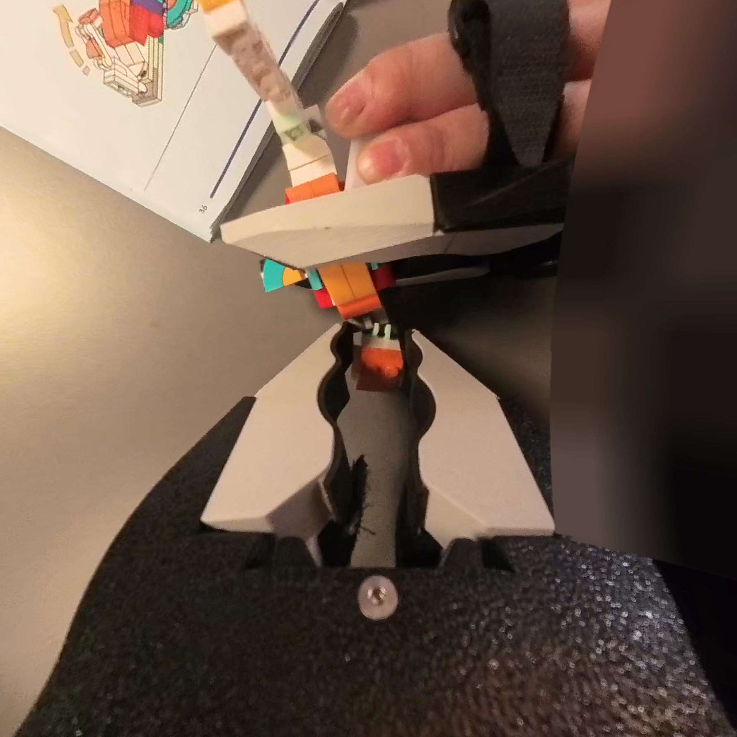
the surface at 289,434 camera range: 3.3 in
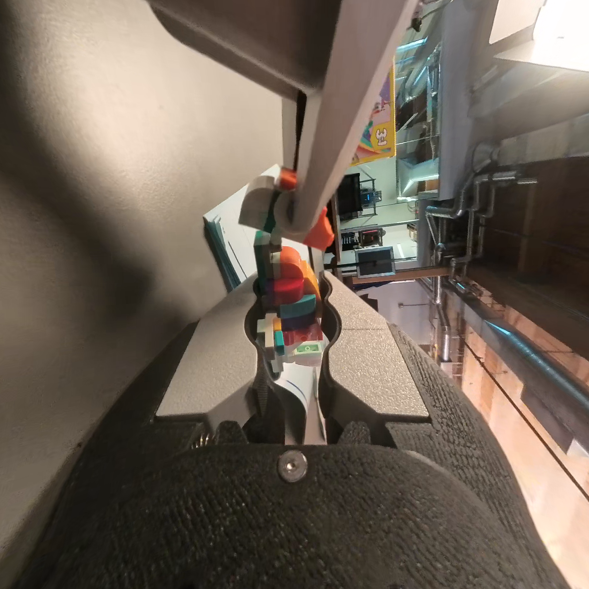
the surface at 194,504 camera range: 1.8 in
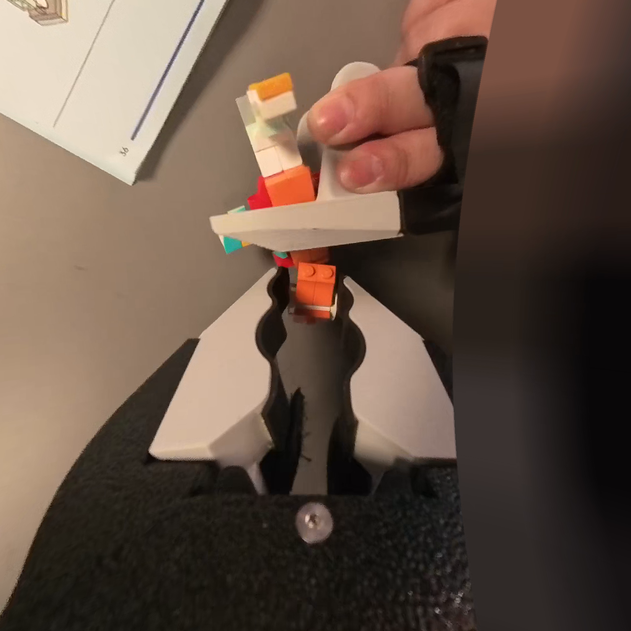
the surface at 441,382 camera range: 3.2 in
